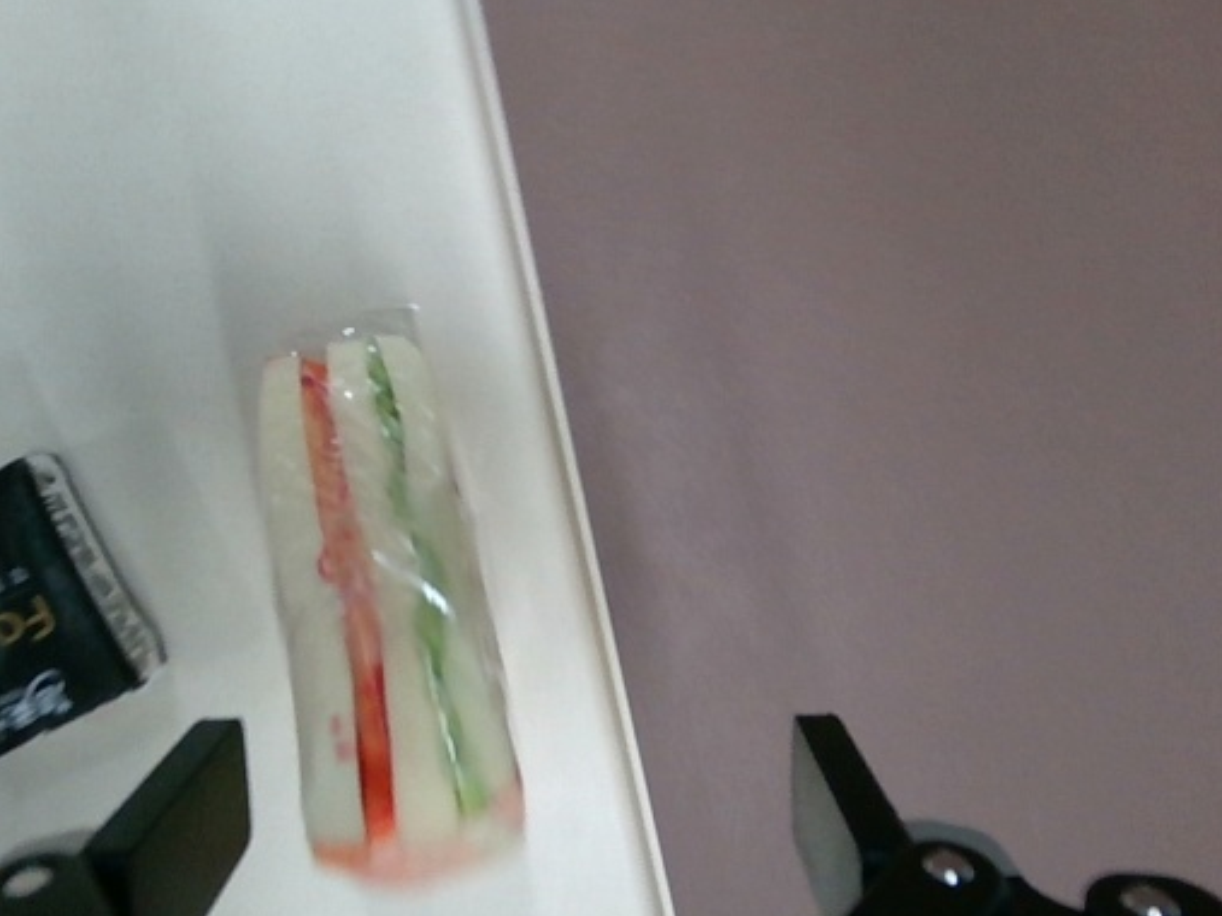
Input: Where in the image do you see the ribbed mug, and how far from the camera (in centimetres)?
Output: ribbed mug not found
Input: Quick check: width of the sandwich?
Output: 4.8 centimeters
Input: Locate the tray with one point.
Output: (x=92, y=138)
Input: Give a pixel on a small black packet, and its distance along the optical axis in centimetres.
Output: (x=3, y=611), 25.1 centimeters
